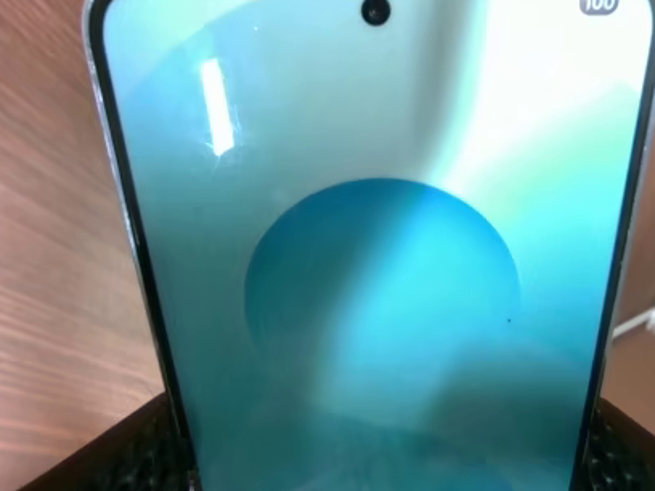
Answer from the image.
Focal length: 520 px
is the spot at pixel (583, 268) further away than 16 centimetres from cam
Return a boolean.
False
Could you estimate how far the spot at pixel (95, 371) is from the camera, in centimeters? Round it.
33 centimetres.
Estimate how far from the lens the spot at pixel (520, 251) is. Give it in centimeters. Round it.
8 centimetres.
So how far away from us is the spot at pixel (169, 300) in this picture, in centimeters? Round it.
8 centimetres.
Tell me the distance from the viewpoint to the spot at pixel (278, 340). Give it in centimeters. Round it.
8 centimetres.
